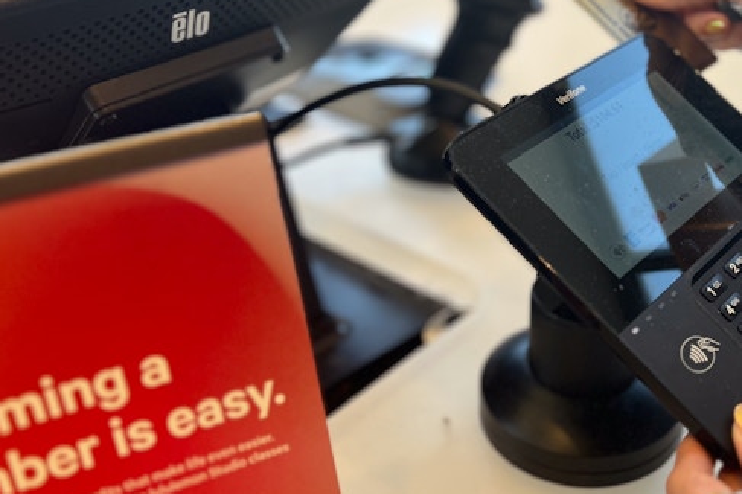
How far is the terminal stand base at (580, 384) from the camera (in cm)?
63.1
